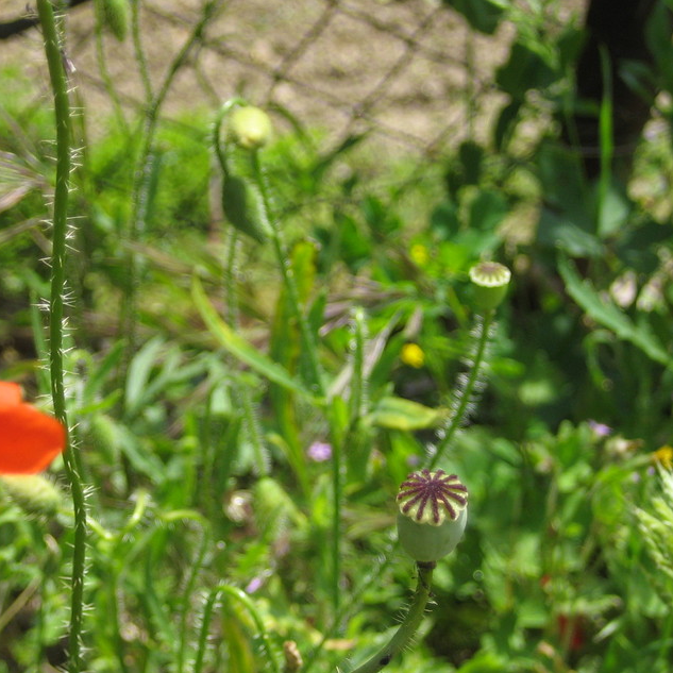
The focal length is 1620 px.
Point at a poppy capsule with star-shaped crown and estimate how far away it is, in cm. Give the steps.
Location: (432, 514)
Edges: (424, 562), (437, 470)
Apparent span = √((437 − 424)² + (562 − 470)²) = 93 px
Actual span ≈ 1.3 cm
Distance from the camera = focal length × actual span ÷ apparent span = 1620 × 1.3 ÷ 93 = 22.6 cm
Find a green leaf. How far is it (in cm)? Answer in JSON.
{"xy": [618, 320], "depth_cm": 39.3}
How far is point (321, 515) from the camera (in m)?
0.362
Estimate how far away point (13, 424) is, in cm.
20.8
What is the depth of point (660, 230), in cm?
43.7
